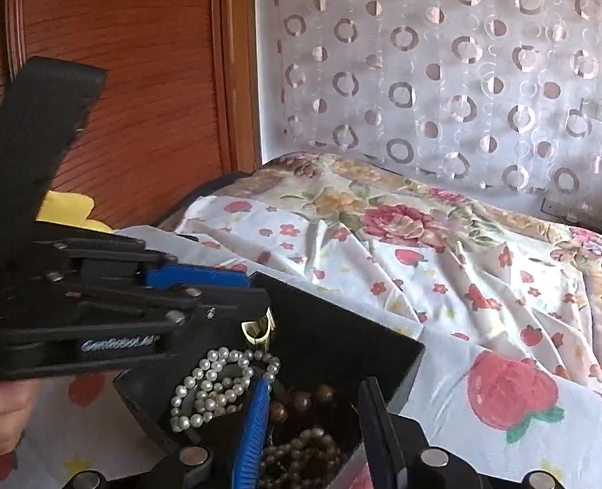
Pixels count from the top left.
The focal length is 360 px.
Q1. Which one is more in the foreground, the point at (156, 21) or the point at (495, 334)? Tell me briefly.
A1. The point at (495, 334) is closest.

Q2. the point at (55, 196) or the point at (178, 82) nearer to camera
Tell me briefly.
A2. The point at (55, 196) is nearer.

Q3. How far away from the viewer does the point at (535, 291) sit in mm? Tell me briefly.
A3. That's 732 millimetres.

